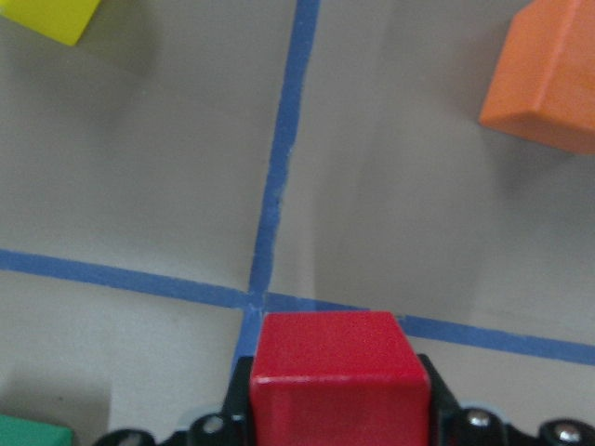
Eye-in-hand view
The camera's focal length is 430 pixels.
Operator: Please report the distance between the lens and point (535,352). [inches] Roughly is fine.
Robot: 8 inches.
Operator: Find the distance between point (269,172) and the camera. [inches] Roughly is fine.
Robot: 8 inches.
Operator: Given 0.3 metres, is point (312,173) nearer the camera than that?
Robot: Yes.
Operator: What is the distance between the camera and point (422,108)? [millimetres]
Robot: 188 millimetres.
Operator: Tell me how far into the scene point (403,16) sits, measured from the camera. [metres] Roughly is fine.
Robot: 0.18 metres.
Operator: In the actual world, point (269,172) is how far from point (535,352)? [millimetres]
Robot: 152 millimetres.
